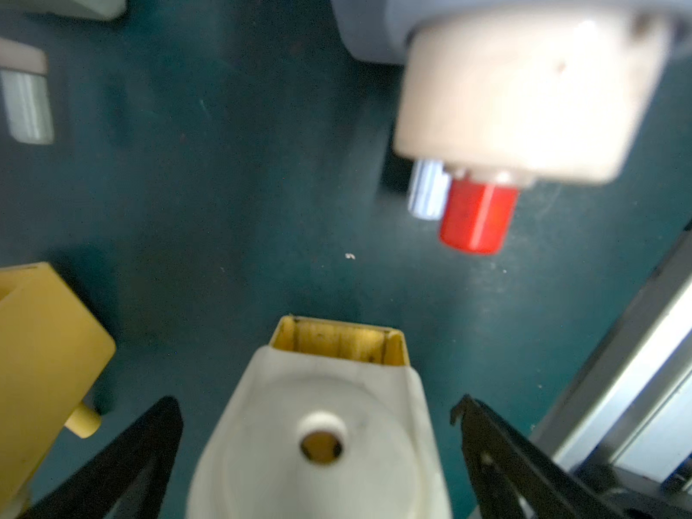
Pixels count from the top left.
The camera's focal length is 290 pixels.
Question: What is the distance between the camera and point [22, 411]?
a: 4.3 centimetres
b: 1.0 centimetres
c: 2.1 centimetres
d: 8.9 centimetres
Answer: d

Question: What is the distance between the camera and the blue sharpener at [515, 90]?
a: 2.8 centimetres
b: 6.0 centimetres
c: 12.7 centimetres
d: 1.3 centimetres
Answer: a

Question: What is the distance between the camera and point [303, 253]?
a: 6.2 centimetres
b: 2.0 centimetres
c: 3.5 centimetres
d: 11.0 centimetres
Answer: d

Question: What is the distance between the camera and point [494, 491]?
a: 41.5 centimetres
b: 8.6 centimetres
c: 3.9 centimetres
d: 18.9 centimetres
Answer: b

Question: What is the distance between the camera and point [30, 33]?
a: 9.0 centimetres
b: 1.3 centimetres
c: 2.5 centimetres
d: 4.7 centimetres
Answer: a

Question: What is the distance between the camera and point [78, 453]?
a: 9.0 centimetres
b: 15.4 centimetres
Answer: b

